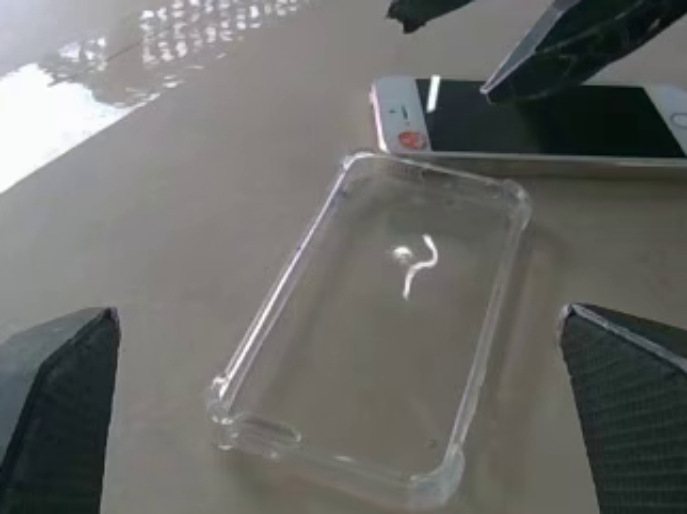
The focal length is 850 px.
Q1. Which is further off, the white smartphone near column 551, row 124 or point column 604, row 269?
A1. My answer is the white smartphone near column 551, row 124.

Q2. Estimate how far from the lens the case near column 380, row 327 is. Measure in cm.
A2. Around 22.6 cm.

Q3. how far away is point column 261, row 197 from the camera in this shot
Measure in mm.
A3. Point column 261, row 197 sits about 266 mm away.

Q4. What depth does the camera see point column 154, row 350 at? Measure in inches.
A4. 8.4 in from the camera.

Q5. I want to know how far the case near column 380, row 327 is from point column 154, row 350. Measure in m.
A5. Best guess: 0.060 m.

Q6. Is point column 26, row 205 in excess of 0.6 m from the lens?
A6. No

